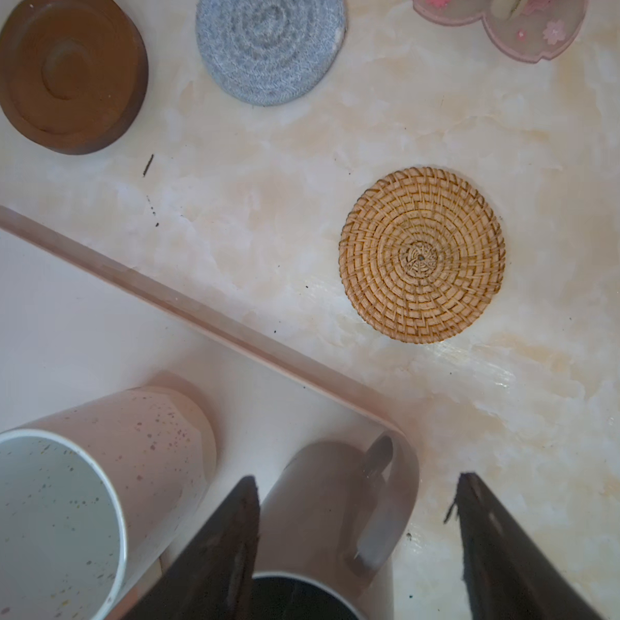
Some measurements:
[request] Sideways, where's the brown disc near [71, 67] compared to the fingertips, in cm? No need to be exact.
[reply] 20 cm to the left, more or less.
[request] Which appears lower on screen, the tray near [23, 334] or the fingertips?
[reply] In the image, the fingertips appear lower than the tray near [23, 334].
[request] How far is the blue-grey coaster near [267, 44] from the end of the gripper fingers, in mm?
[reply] 261 mm.
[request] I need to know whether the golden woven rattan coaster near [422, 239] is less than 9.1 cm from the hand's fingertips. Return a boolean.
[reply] false
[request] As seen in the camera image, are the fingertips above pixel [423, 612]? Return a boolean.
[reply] True.
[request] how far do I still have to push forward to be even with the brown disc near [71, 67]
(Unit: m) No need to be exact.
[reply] 0.23 m.
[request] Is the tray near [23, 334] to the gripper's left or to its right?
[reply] I'd say left.
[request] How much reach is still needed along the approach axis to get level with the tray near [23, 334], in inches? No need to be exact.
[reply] 6 in along the approach axis.
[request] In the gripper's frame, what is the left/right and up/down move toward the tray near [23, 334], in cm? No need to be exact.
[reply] It's 24 cm to the left and 5 cm down.
